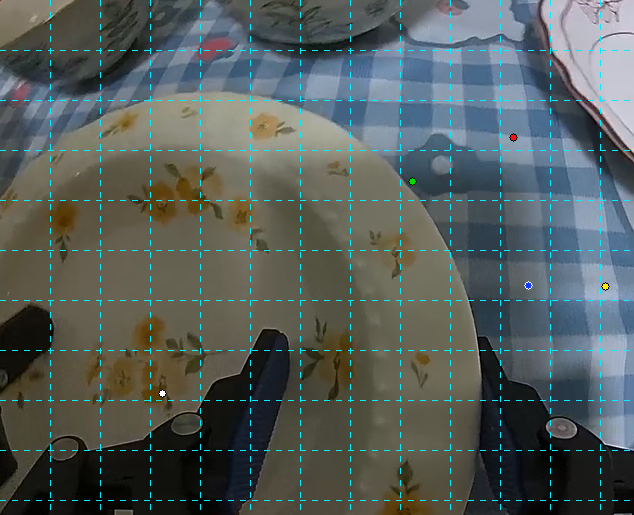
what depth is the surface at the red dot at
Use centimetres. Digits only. 16.2
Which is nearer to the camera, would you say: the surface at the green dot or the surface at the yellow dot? surface at the yellow dot
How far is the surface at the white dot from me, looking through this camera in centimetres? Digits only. 13.5
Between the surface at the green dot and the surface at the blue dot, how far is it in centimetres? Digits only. 6.0
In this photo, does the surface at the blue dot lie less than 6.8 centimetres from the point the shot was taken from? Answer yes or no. no
